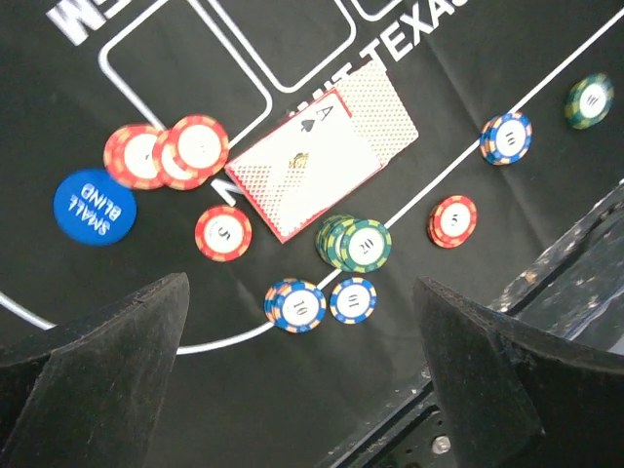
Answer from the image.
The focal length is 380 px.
[request] If this photo were rotated 90 degrees counterclockwise, would the blue disc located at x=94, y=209 be below or above the red-and-cream round chip located at x=224, y=228?
[A] above
[B] below
[reply] B
[request] To slide the blue disc toward the centre of the photo, which side of it should you push on, left or right?
[A] left
[B] right
[reply] A
[request] For someone standing across from the camera and looking straight back at it, is the blue chip located at x=354, y=296 to the left or right of the red-and-cream round chip located at x=224, y=228?
[A] left
[B] right
[reply] A
